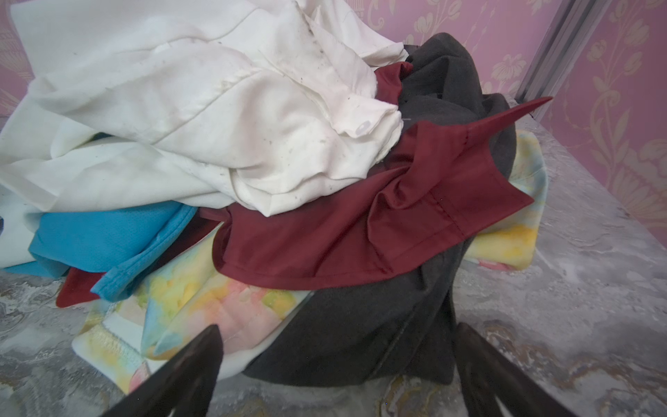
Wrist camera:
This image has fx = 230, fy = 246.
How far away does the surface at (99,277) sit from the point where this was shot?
around 182 millimetres

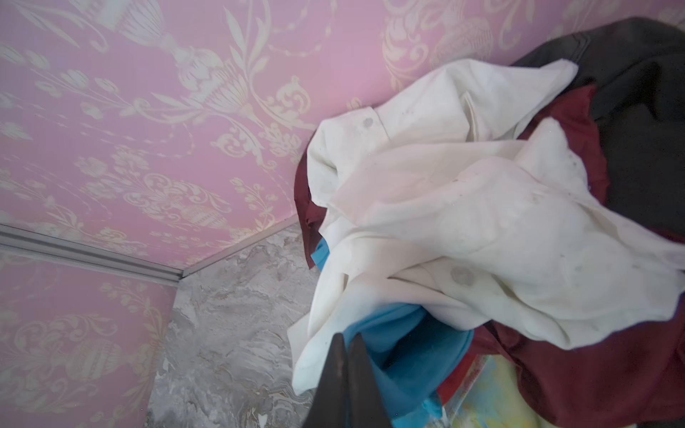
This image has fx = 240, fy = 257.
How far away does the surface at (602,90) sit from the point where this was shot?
around 252 millimetres

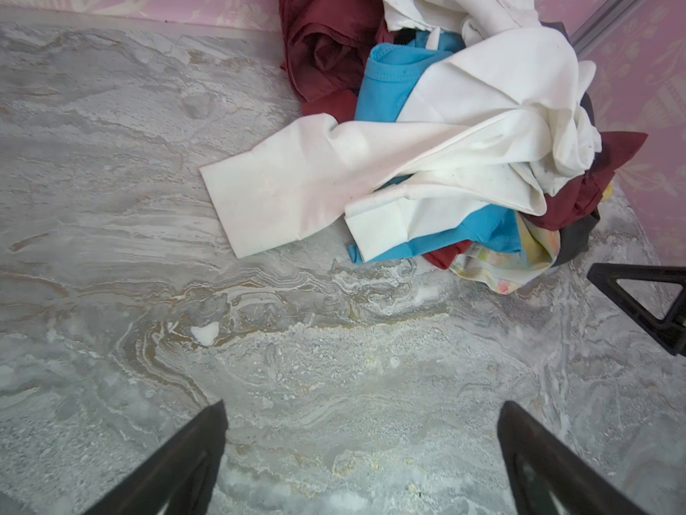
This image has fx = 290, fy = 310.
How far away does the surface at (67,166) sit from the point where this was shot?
around 265 millimetres

